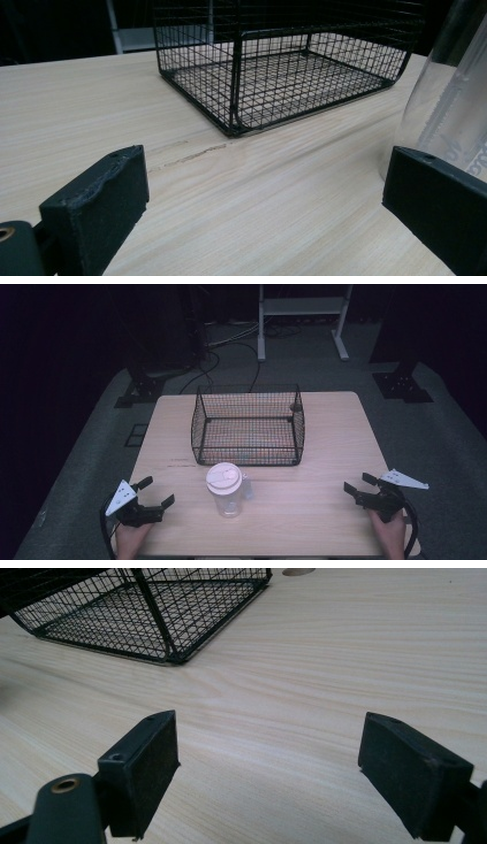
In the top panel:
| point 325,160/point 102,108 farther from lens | point 102,108 |
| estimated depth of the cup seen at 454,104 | 15.4 centimetres |
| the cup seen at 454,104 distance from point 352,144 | 11.2 centimetres |
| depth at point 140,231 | 16.0 centimetres |
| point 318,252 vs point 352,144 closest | point 318,252 |
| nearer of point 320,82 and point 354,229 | point 354,229 |
